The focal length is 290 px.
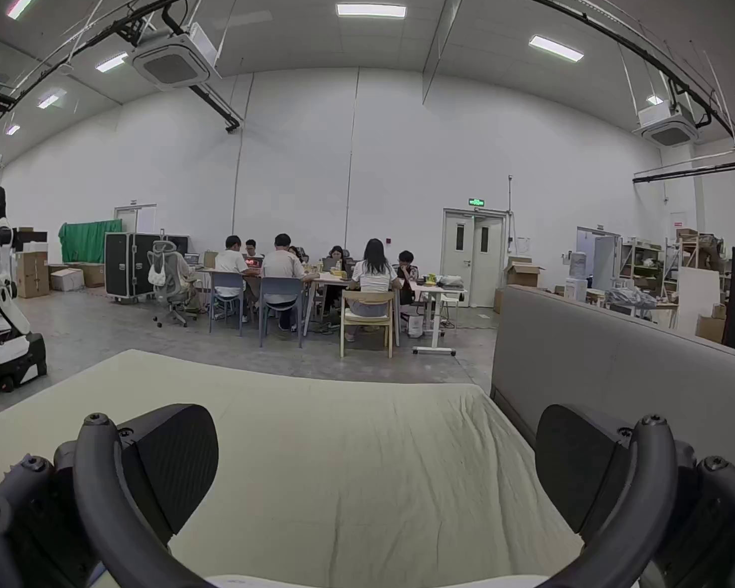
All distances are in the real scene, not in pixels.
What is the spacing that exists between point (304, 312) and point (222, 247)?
359.5 centimetres

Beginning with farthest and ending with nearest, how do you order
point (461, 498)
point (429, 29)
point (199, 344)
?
point (429, 29) > point (199, 344) > point (461, 498)

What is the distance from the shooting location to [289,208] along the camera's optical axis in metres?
5.828

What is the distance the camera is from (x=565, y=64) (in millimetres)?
3824

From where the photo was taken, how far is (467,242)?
607.3 centimetres

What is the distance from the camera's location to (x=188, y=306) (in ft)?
12.983

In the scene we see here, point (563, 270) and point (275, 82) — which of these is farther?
point (563, 270)

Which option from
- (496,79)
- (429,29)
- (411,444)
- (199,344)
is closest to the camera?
(411,444)

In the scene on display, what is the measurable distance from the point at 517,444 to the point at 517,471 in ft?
0.487

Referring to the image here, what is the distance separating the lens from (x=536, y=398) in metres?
0.840

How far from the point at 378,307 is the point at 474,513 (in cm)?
251.3

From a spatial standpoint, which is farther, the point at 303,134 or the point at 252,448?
the point at 303,134

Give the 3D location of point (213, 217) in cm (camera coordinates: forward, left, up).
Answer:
(583.2, 356.5, 169.9)

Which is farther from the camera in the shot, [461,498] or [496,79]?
[496,79]

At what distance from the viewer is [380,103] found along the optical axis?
548.6cm

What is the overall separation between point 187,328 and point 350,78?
616.0 cm

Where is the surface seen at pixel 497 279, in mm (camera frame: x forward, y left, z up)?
(6223, -3043, 317)

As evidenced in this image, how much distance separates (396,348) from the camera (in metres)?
3.429

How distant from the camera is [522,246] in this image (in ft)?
19.693

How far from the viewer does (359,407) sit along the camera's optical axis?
1116mm

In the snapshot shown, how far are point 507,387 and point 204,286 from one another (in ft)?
15.528

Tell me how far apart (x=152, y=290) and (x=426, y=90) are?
7059 millimetres

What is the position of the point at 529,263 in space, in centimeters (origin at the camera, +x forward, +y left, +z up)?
(593.2, -375.2, 67.4)
